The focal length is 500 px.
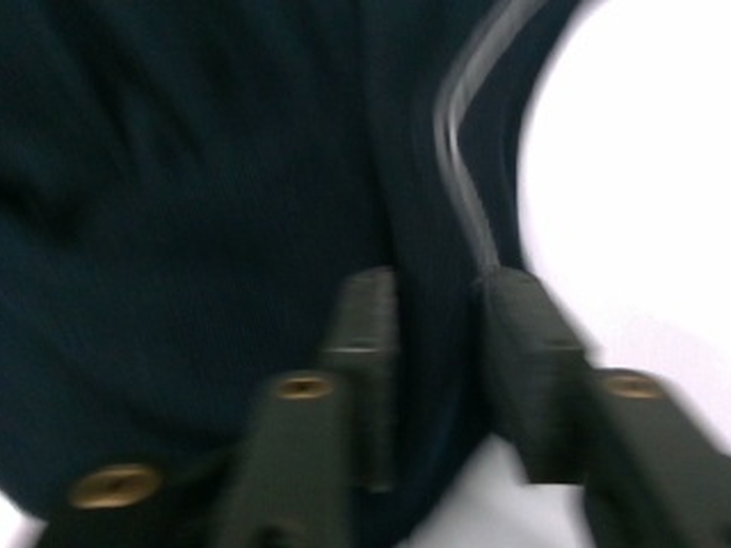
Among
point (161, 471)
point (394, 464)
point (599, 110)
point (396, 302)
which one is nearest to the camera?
point (161, 471)

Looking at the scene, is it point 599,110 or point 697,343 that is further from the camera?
point 599,110

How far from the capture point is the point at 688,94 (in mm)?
177

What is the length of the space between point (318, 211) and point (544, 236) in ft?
0.240

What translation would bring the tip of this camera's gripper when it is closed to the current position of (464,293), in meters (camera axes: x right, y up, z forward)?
(0.008, 0.002, 0.007)

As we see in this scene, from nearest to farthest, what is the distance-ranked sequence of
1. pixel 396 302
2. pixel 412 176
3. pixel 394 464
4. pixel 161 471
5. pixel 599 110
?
pixel 161 471 → pixel 394 464 → pixel 396 302 → pixel 412 176 → pixel 599 110

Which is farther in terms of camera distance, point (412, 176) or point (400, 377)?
point (412, 176)

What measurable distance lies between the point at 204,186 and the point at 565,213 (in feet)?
0.386

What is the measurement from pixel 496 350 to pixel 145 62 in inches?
6.19

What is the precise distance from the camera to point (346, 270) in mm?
144

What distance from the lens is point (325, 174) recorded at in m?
0.157

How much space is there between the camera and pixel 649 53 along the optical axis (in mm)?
188

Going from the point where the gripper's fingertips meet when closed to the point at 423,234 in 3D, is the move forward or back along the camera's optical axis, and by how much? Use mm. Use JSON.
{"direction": "forward", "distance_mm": 22}

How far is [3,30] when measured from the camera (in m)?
0.179

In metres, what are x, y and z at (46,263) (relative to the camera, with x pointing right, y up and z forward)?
(-0.094, 0.003, 0.152)

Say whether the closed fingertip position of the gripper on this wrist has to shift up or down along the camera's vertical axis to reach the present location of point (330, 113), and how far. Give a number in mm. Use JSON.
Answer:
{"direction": "up", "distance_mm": 59}

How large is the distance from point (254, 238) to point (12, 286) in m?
0.071

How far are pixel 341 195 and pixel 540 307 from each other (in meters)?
0.085

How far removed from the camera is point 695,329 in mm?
138

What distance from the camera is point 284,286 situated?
0.145m

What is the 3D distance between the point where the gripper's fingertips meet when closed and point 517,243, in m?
0.045

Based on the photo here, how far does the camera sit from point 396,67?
0.161m

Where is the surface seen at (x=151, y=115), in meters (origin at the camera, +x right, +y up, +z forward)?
(-0.072, 0.054, 0.172)

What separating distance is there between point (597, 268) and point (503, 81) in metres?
0.068

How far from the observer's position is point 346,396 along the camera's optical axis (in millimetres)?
69

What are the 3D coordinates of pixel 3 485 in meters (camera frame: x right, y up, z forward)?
(-0.085, -0.050, 0.122)

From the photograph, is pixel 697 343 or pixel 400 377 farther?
pixel 697 343
